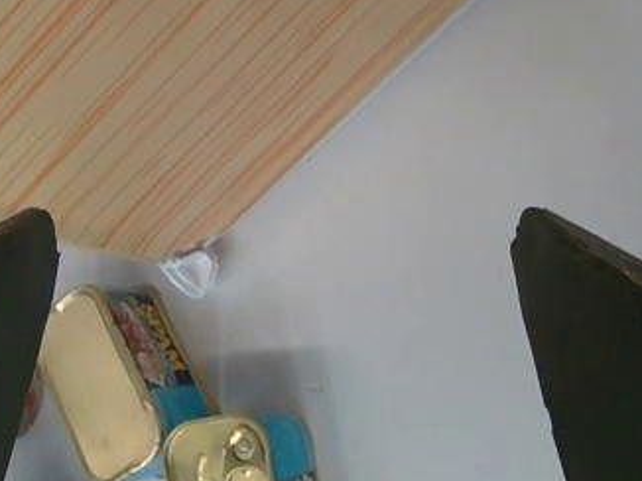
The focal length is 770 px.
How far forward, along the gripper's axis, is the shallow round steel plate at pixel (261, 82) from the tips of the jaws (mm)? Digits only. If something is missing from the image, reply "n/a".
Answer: n/a
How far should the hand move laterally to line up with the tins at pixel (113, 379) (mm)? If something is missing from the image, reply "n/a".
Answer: 84 to the left
